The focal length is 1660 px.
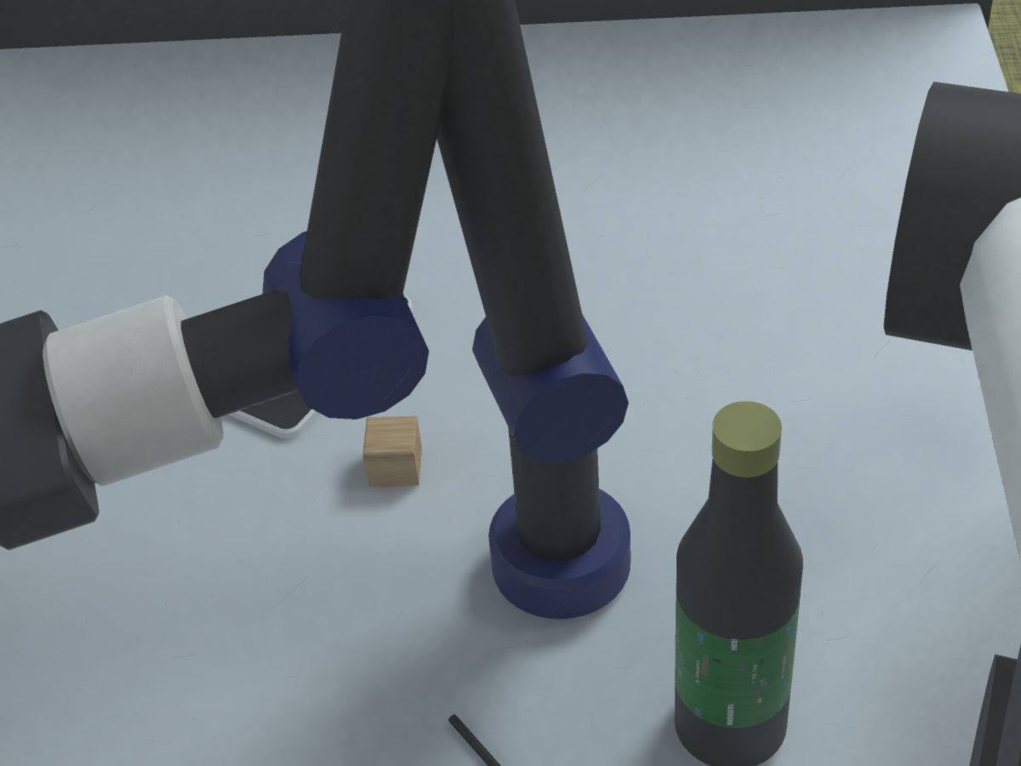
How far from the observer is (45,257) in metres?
1.20

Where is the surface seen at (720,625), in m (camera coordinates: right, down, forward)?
(0.099, 0.114, 0.783)

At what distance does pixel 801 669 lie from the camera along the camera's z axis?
35.83 inches

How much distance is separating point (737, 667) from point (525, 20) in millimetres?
719

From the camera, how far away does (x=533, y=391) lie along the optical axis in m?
0.82

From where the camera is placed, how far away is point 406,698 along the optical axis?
913 millimetres

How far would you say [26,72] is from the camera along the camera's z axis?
1.37 meters

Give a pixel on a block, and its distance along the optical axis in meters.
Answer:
(392,451), 1.001 meters

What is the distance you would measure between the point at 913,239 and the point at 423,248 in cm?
57.1

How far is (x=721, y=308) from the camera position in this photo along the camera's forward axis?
1.12 meters

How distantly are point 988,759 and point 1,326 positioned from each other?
470 mm

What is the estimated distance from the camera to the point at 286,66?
1.35 meters

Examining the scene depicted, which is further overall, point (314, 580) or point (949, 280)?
point (314, 580)

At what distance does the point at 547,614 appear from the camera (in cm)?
93.8

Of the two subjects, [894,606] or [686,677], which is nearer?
[686,677]

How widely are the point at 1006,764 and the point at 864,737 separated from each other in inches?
17.76

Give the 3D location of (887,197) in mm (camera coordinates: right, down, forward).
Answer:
(269, -132, 1186)

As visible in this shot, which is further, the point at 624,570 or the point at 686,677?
the point at 624,570
